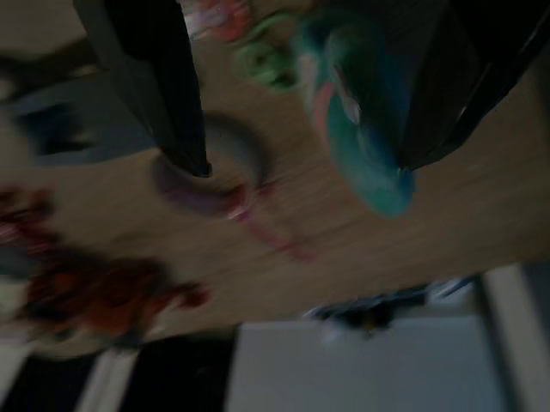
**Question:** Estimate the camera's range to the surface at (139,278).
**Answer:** 42.5 cm

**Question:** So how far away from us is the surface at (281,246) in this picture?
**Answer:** 36.0 cm

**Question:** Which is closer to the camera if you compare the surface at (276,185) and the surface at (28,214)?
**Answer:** The surface at (276,185)

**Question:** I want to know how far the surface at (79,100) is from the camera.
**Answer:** 17.8 cm

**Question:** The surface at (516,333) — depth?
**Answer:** 40.1 cm

